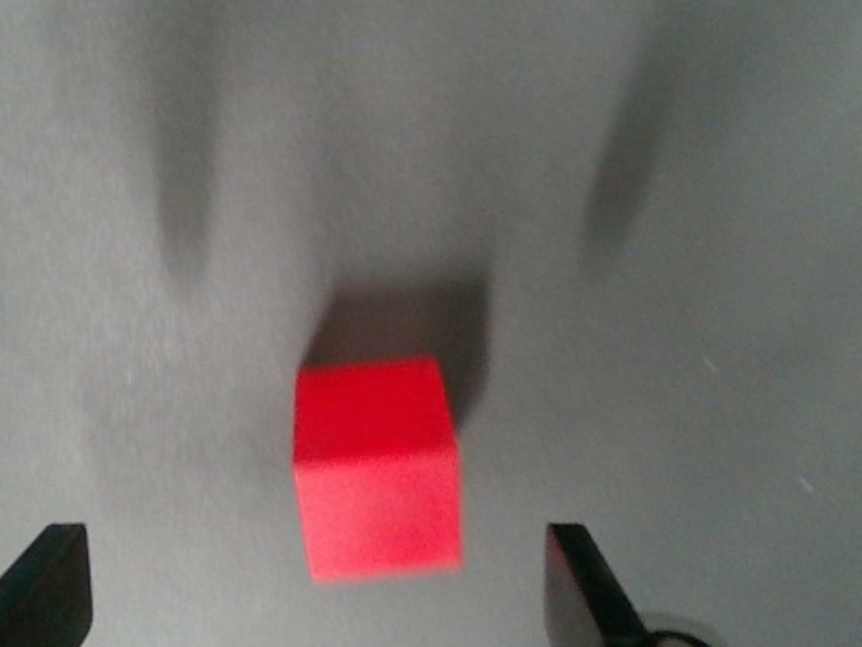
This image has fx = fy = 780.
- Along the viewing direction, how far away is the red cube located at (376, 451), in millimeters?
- 161 mm.
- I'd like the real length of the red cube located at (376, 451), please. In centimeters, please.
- 4.7 cm.
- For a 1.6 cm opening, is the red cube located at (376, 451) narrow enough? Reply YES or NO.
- NO.
